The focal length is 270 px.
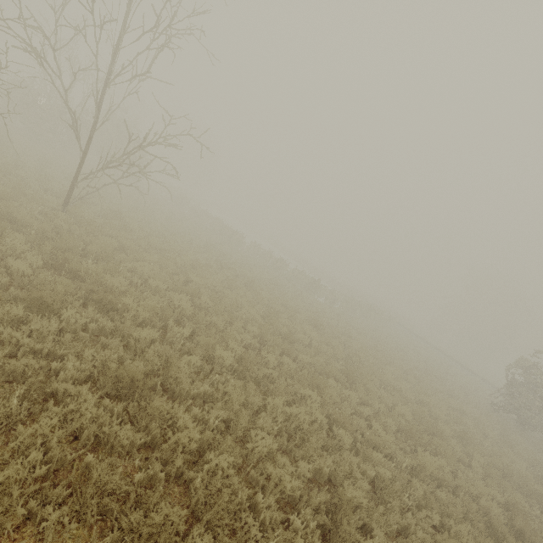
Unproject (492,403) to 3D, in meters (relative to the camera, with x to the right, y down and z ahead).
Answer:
(15.68, 9.36, 19.27)

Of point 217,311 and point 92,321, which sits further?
point 217,311

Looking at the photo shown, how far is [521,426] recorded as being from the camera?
18672mm

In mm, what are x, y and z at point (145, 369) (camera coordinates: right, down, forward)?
(-2549, 1982, 5492)

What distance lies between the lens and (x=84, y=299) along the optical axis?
22.8 ft

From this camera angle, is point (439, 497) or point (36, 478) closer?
point (36, 478)

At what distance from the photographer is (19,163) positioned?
13.2 metres

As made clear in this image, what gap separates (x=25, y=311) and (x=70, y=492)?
371 centimetres

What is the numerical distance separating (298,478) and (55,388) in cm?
463

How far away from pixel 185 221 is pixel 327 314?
14993mm

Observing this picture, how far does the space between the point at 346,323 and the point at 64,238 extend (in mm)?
17195

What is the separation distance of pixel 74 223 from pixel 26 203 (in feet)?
5.22

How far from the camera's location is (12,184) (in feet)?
35.3

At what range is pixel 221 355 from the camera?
6.99m

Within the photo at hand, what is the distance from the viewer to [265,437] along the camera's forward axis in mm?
5551

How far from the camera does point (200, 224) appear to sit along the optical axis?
2639 centimetres

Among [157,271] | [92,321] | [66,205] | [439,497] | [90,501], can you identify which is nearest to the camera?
[90,501]

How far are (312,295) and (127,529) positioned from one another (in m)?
21.8

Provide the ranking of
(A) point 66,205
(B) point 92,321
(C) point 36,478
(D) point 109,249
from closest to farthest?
(C) point 36,478 < (B) point 92,321 < (D) point 109,249 < (A) point 66,205

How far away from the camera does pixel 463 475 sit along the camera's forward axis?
8.54 meters

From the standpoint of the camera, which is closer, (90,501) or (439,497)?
(90,501)

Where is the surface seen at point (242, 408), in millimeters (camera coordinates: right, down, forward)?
(-621, 2908, 5762)
